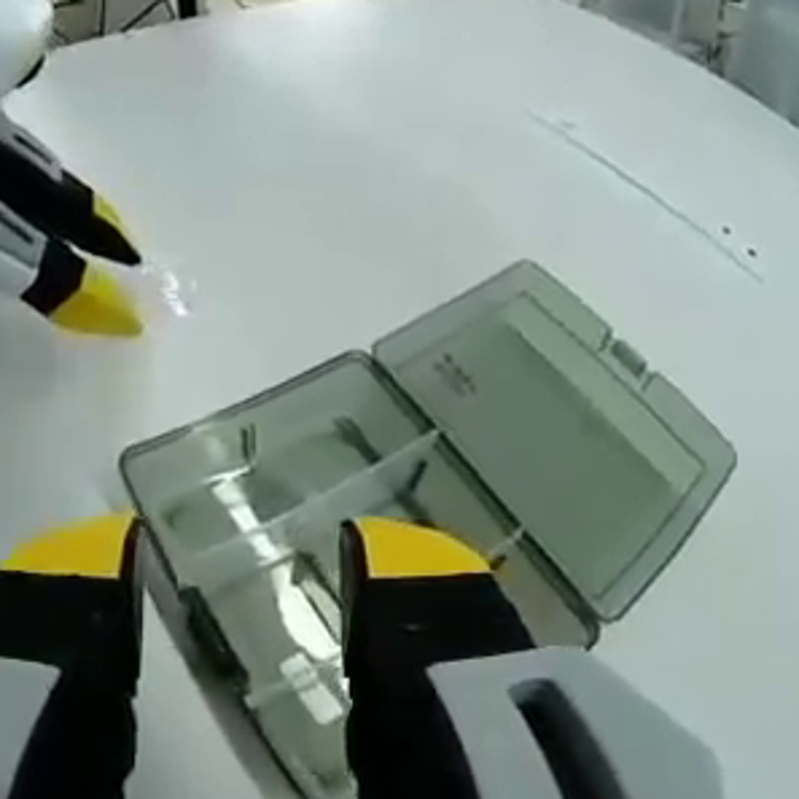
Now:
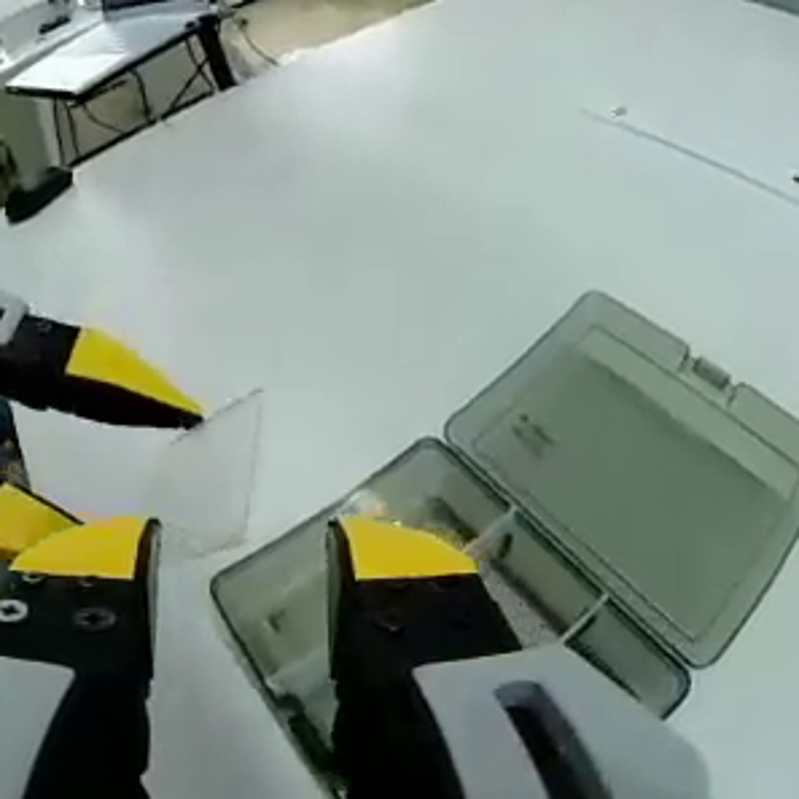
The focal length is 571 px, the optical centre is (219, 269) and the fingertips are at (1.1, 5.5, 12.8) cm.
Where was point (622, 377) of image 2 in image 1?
[536, 349]
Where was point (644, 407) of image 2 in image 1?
[554, 379]
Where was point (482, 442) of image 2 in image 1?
[406, 369]
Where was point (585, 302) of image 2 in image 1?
[518, 269]
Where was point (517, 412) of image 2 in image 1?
[442, 351]
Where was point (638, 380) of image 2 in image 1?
[552, 355]
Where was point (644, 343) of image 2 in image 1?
[569, 317]
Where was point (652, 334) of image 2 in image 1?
[579, 311]
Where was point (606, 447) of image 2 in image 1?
[522, 401]
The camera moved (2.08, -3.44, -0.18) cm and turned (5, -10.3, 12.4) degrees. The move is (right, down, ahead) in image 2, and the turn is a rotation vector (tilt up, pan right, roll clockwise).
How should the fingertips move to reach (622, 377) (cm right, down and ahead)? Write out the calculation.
Same point in image 1: (536, 349)
Lens distortion: too large to triangulate
Estimated depth: about 21.8 cm
Right of the camera: about 19.2 cm
Down from the camera: about 5.2 cm
Offset = (right, down, depth) - fingertips = (19.2, 5.2, 21.8) - (1.1, 5.5, 12.8) = (18.1, -0.3, 9.0) cm
Between the fingers? no
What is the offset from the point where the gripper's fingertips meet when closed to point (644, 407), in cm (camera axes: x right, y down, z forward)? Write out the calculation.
Same point in image 1: (554, 379)
Lens distortion: too large to triangulate
Estimated depth: about 20.2 cm
Right of the camera: about 19.4 cm
Down from the camera: about 6.3 cm
Offset = (right, down, depth) - fingertips = (19.4, 6.3, 20.2) - (1.1, 5.5, 12.8) = (18.3, 0.8, 7.4) cm
Between the fingers? no
